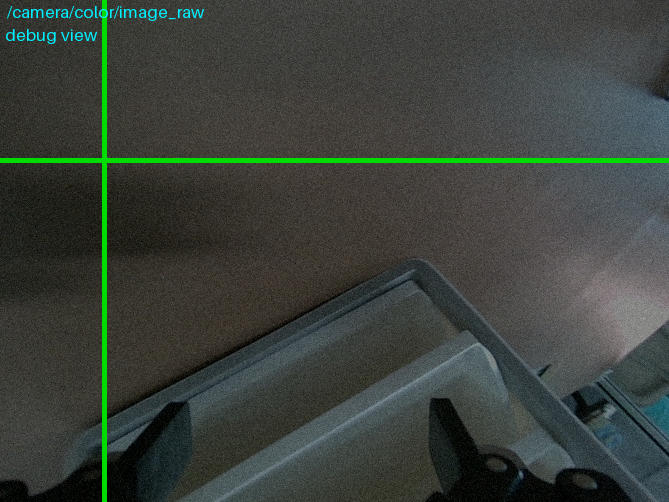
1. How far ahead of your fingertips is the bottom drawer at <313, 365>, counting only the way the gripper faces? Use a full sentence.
Projected onto the approach axis, the distance from the fingertips to the bottom drawer at <313, 365> comes to 13 centimetres.
